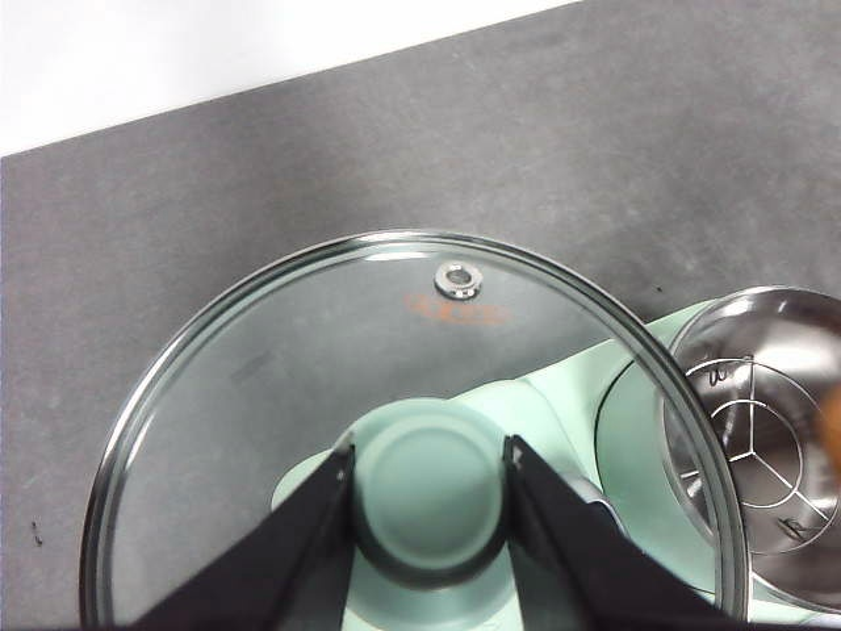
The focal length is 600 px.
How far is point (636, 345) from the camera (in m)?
0.16
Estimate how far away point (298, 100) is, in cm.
50.3
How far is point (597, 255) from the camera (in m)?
0.47
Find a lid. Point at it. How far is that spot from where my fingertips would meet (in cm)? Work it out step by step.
Where the fingertips would meet: pixel (435, 459), depth: about 12.3 cm
Lid: pixel (465, 338), depth: about 42.5 cm
Forward = object depth - fingertip depth = 42.5 - 12.3 = 30.2 cm
Right of the fingertips: about 2.4 cm
Down from the fingertips: about -1.4 cm
Total distance = sqrt(forward^2 + right^2 + down^2) = sqrt(30.2^2 + 2.4^2 + (-1.4)^2) = 30.3 cm
